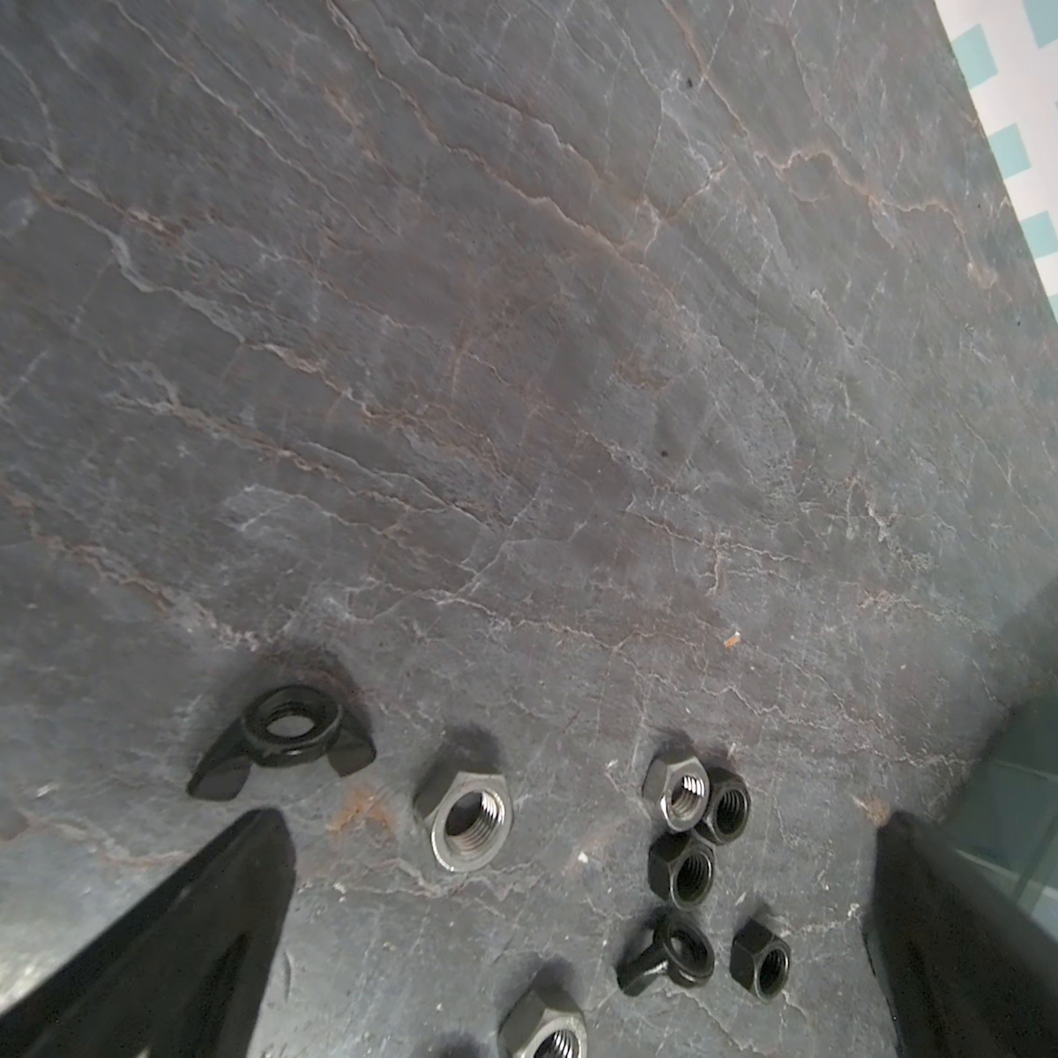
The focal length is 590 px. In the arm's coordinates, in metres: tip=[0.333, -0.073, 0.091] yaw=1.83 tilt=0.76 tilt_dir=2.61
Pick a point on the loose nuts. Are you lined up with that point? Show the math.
Loose nuts: pixel (460, 819)
Spot straight below the gripper: (412, 723)
Error right in the image ≈ 0.014 m
Error up in the image ≈ -0.026 m
Image right, in the arm's axes = (cos(yaw), sin(yaw)) = (cos(1.83), sin(1.83)) = (-0.256, 0.967)
Image up, in the arm's axes = (-sin(yaw), cos(yaw)) = (-0.967, -0.256)
Move = error right × image right + error up × image up = 0.014 × (-0.256, 0.967) + (-0.026) × (-0.967, -0.256) = (0.022, 0.020) m
New position = tip + move = (0.333, -0.073) + (0.022, 0.020) = (0.355, -0.053) m
Length of the move = √(0.022² + 0.020²) = 0.030 m
Lined up (within 0.02 m)? 0.030 ≥ 0.02, so no
